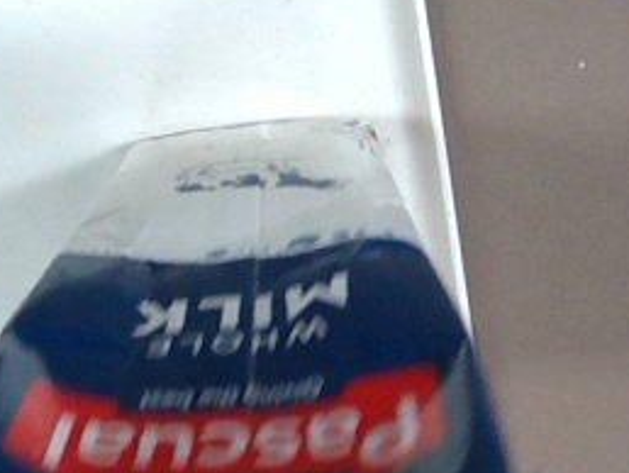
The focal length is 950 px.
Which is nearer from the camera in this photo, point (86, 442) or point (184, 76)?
point (86, 442)

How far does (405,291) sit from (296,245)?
0.091 feet

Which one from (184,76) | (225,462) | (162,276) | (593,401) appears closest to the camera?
(225,462)

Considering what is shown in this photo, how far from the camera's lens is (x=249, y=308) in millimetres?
151

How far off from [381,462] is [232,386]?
0.027 metres

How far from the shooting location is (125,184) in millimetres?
230

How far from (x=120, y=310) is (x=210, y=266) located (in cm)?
2.0

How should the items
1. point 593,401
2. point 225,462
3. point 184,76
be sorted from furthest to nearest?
point 593,401
point 184,76
point 225,462

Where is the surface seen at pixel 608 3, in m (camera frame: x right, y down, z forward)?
(0.086, -0.068, 0.278)

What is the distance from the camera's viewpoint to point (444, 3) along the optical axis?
0.902 ft

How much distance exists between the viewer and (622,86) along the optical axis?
0.287 meters

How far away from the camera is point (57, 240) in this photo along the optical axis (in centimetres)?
28.3

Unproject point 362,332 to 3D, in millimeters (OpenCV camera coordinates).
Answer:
(7, 15, 142)

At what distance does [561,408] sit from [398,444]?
22.1 cm

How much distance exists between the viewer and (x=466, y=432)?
0.397ft

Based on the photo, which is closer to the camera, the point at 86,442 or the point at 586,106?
the point at 86,442

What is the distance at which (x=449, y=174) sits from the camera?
291mm

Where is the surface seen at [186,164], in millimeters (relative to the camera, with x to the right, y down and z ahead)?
(-32, -18, 236)

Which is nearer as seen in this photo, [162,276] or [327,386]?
[327,386]

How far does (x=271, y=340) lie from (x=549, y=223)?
0.585ft

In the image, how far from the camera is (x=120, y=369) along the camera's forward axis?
13.6cm

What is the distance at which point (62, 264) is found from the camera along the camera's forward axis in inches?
6.84

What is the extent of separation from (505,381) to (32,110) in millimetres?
175
